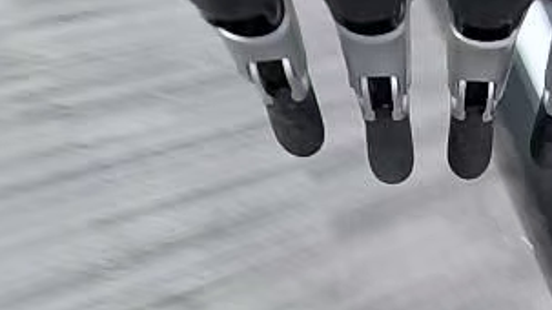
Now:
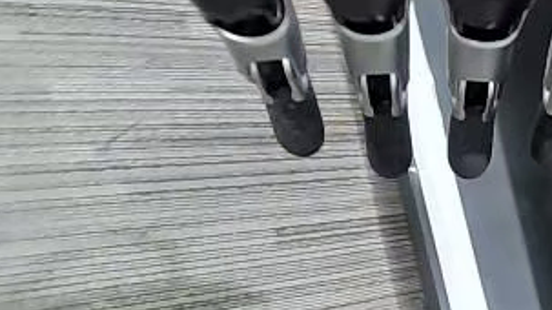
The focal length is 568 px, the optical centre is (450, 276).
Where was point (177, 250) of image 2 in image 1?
hidden
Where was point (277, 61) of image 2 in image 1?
on the gripper
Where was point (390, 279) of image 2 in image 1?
hidden
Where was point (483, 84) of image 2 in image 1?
on the gripper
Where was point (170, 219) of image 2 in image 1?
out of view
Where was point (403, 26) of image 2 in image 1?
on the gripper
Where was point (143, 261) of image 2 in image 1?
hidden
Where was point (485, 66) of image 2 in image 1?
on the gripper
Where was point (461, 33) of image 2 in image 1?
on the gripper
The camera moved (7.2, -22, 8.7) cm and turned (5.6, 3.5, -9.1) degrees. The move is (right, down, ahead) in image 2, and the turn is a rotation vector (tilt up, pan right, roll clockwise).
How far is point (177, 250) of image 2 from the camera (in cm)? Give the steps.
Same point in image 1: hidden, so can't triangulate
Depth by eye ~ 53.4 cm
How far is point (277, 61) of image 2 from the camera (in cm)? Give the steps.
Same point in image 1: it moves with the camera, so can't triangulate
Depth by eye ~ 13.1 cm
